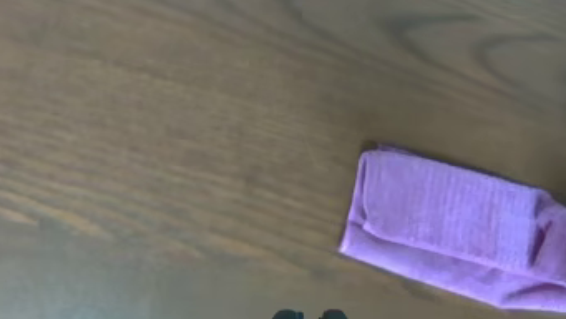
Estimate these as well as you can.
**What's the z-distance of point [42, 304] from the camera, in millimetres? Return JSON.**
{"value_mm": 415}

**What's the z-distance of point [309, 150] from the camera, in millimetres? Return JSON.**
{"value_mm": 477}

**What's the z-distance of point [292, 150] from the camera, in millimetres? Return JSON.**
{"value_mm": 475}

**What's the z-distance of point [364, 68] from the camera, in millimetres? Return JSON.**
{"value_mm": 506}

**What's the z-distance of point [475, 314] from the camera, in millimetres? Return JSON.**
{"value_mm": 467}

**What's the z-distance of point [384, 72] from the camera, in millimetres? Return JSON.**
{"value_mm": 508}

